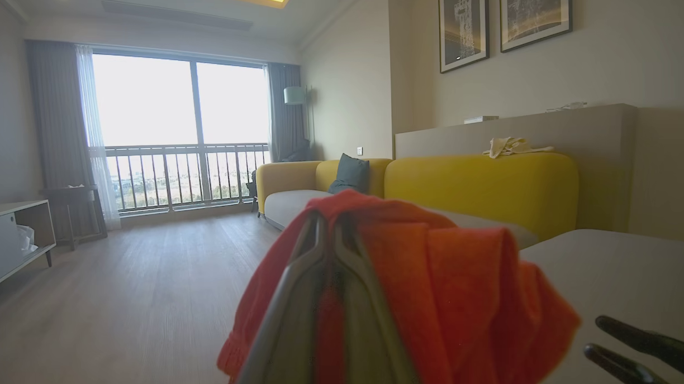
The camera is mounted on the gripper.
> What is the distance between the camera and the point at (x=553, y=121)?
1.33 m
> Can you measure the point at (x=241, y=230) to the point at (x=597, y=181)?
2.60 m
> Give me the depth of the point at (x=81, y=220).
2.37 m
